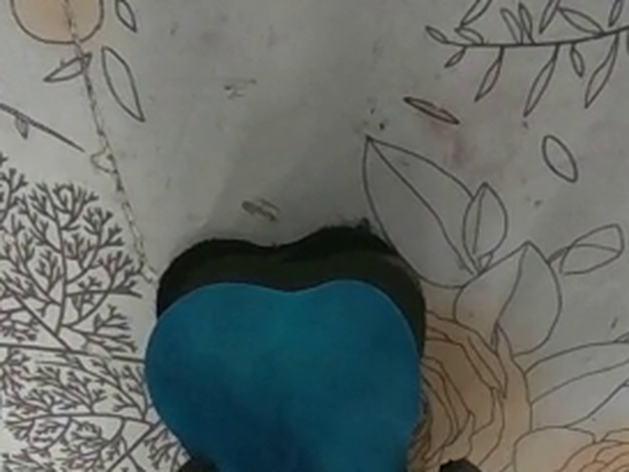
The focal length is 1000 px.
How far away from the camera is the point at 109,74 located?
0.14 metres

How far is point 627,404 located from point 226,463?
63 mm

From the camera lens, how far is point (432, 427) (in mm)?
157

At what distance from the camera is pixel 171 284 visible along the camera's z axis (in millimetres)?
146

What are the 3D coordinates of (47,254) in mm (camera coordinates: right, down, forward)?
(-40, 3, 153)

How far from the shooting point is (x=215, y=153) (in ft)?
0.47

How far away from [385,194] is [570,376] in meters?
0.04

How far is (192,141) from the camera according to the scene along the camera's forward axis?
14.4cm

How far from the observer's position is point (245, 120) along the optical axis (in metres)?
0.14

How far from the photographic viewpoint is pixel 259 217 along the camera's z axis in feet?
0.48

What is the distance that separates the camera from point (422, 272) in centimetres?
14.8

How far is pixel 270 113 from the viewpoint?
0.464ft

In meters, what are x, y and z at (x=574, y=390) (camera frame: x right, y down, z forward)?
(0.040, 0.024, 0.152)

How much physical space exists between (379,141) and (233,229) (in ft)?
0.08

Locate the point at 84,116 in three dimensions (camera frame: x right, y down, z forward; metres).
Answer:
(-0.032, -0.016, 0.145)

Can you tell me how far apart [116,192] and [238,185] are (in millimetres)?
18

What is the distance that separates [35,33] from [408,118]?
5.2 cm

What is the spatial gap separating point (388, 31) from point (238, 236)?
3.6cm
